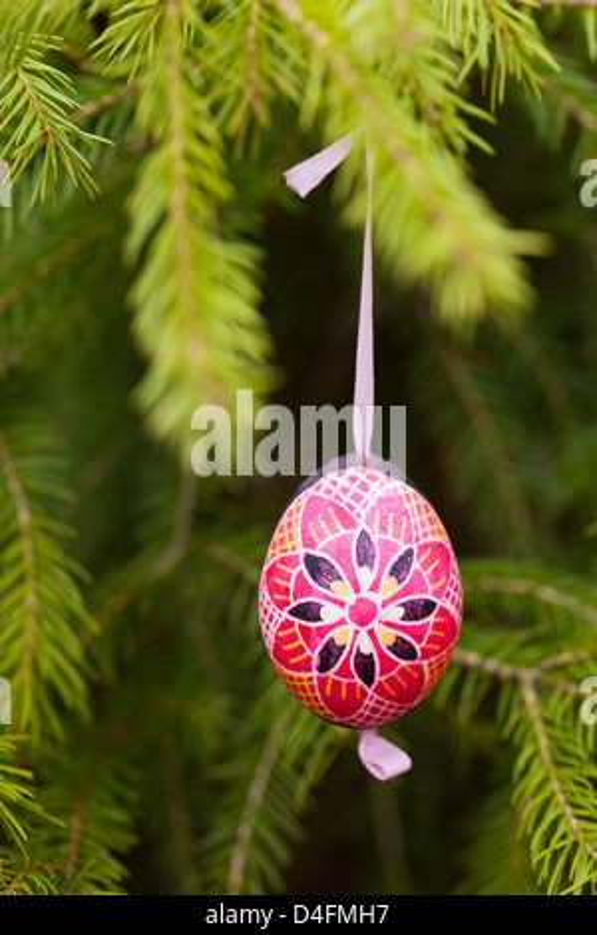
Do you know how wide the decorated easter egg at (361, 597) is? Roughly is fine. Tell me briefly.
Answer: About 43 mm.
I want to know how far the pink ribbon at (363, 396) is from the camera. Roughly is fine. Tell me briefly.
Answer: Close to 307 mm.
